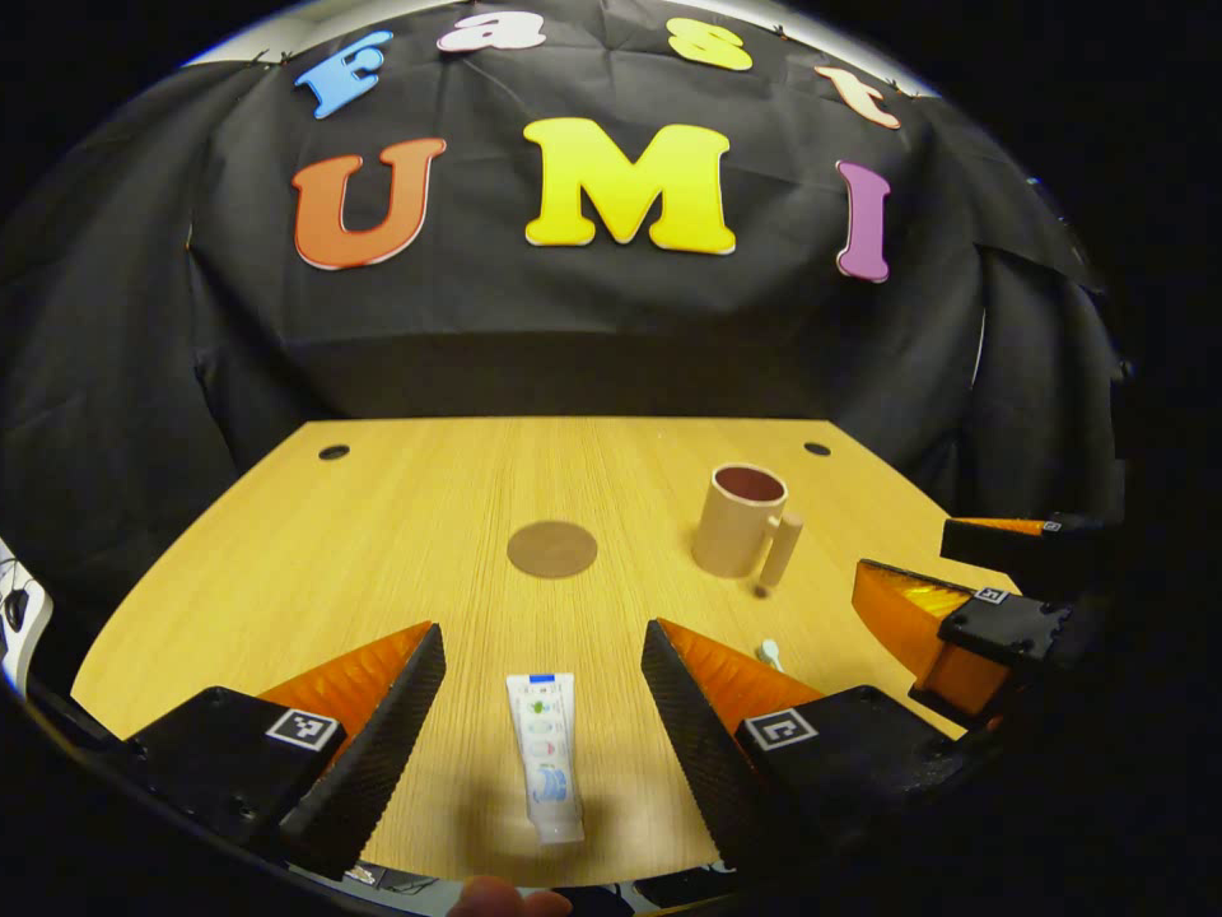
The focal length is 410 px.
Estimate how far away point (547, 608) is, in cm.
32.4
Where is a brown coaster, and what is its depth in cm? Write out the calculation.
Position in the image: (551, 545)
Edges: (508, 549), (596, 549)
Span in the image = 596 - 508 = 88 px
True span ≈ 8.5 cm
Distance = focal length × true span / span in the image = 410 × 8.5 / 88 = 39.6 cm
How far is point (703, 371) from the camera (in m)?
0.644
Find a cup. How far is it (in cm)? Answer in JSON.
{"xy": [744, 517], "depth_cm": 31.3}
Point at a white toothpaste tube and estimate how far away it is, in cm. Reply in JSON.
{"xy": [540, 692], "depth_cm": 24.1}
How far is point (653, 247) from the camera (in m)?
0.540
